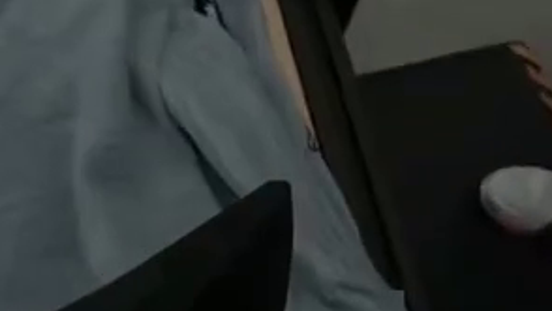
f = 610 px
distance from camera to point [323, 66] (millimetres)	220
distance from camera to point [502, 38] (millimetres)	1260
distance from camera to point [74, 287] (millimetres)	161
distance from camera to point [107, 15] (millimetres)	191
